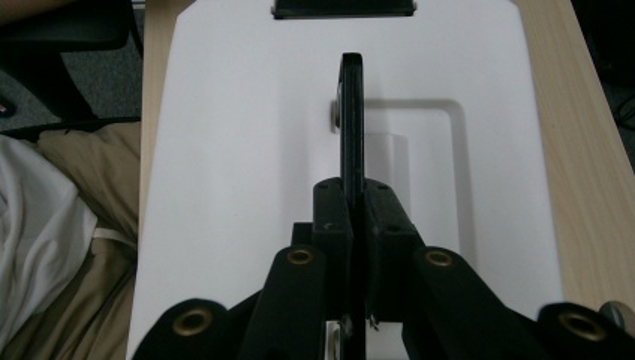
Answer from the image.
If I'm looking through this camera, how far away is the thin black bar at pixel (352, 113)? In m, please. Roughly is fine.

0.10 metres

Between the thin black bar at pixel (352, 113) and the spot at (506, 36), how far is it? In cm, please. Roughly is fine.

11 centimetres

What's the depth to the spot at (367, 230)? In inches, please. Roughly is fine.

3 inches

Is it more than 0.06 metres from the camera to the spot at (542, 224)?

yep

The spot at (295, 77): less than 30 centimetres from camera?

yep

